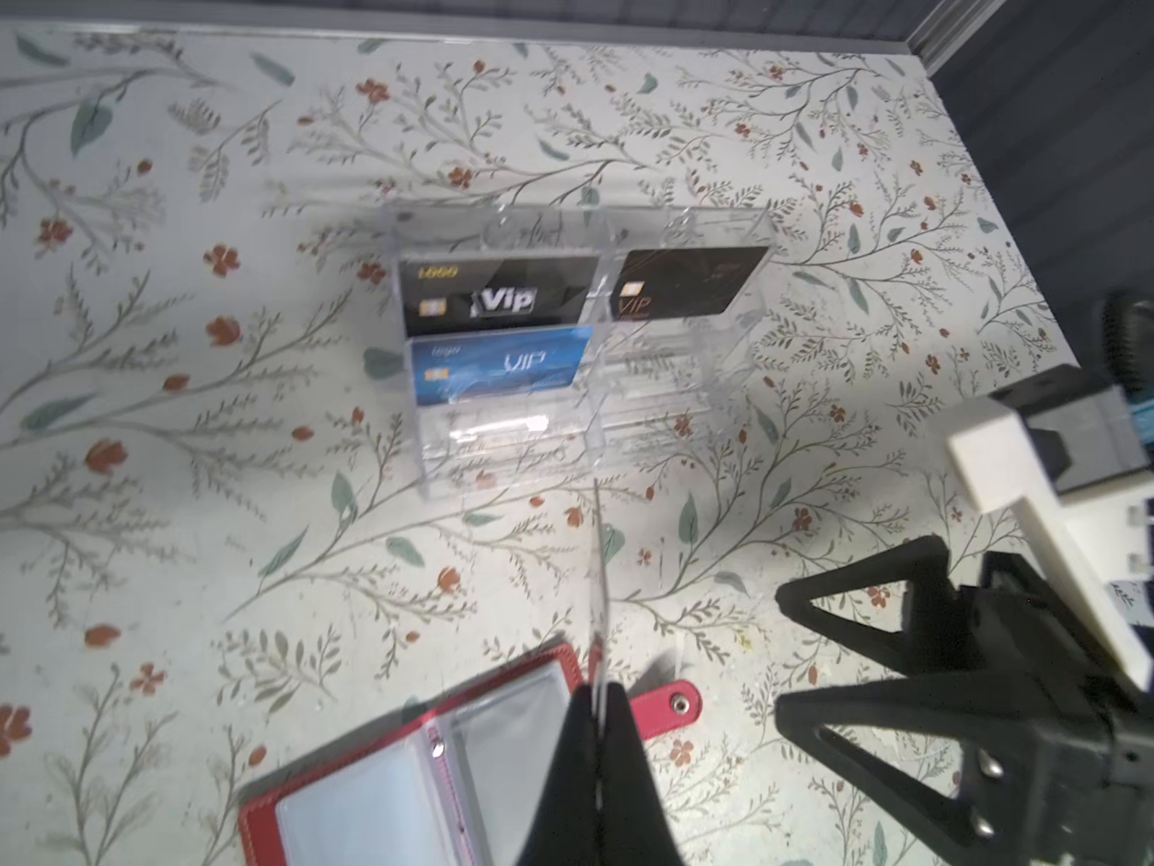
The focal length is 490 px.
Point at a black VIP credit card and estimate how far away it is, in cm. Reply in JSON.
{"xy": [689, 281], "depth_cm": 26.2}
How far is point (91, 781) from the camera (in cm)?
19.8
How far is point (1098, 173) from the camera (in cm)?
50.0
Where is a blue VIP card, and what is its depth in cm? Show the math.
Pixel: (505, 362)
Opposite edges: (413, 373), (582, 356)
Apparent size = sqrt((582 - 413)^2 + (373 - 356)^2) = 170 px
Real size: about 8.4 cm
Depth = focal length * real size / apparent size = 490 * 8.4 / 170 = 24.2 cm
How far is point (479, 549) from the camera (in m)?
0.268
